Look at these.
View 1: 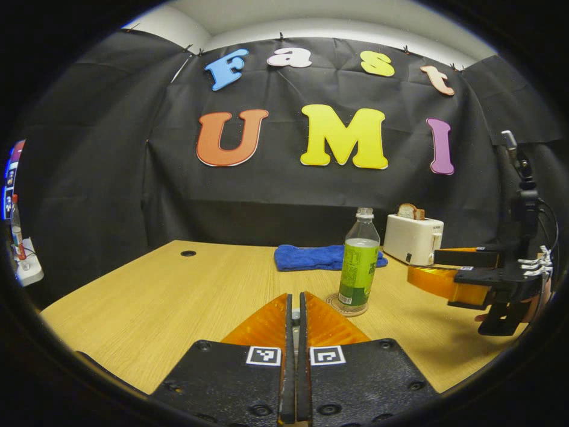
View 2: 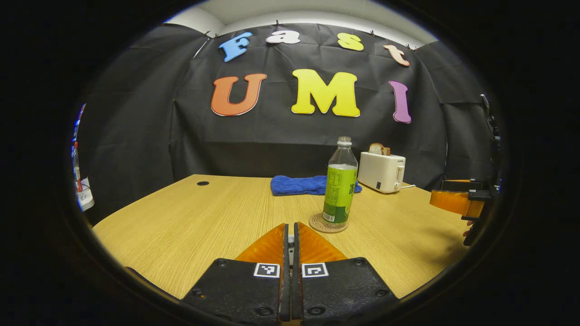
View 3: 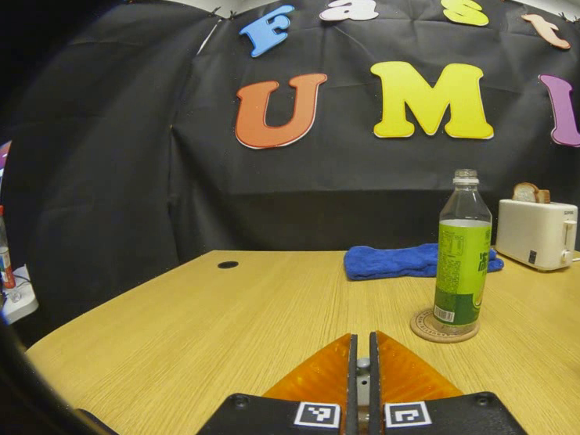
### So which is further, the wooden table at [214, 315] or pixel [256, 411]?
the wooden table at [214, 315]

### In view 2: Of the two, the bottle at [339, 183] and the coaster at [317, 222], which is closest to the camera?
the bottle

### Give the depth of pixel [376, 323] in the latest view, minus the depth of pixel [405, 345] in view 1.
11.0 centimetres

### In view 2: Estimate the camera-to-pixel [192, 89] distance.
62.7 centimetres

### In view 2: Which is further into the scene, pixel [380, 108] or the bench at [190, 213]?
pixel [380, 108]

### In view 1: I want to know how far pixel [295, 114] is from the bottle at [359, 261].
72.5 centimetres

